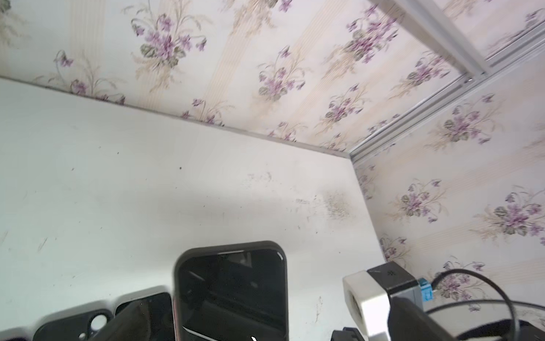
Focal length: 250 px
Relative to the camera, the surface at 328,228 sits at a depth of 62.2 centimetres.
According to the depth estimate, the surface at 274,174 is 59.6 centimetres from the camera.
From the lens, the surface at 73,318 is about 29.0 centimetres away.
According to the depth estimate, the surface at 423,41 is 53.3 centimetres from the camera.
